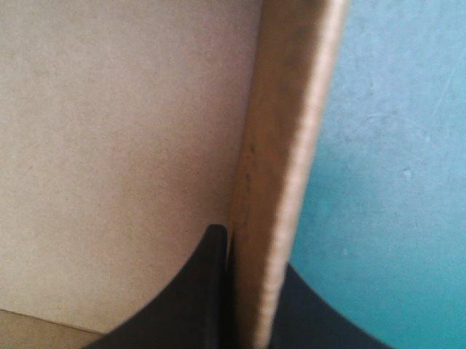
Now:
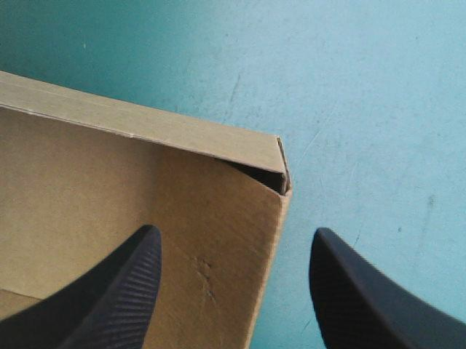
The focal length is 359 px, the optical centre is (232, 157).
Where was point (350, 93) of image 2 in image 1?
out of view
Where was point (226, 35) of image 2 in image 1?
out of view
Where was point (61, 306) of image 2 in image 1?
on the gripper
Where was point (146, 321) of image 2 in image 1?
on the gripper
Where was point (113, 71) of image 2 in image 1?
out of view
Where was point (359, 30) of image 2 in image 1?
out of view
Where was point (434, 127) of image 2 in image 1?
out of view
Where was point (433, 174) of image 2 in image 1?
out of view
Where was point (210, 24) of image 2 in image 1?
out of view
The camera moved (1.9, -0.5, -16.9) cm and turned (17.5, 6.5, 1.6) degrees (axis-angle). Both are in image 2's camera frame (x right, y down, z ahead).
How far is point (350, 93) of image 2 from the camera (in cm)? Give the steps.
Match in image 1: out of view, so can't triangulate
Depth ≈ 32.6 cm
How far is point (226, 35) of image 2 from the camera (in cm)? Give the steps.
Match in image 1: out of view, so can't triangulate
Depth ≈ 32.6 cm
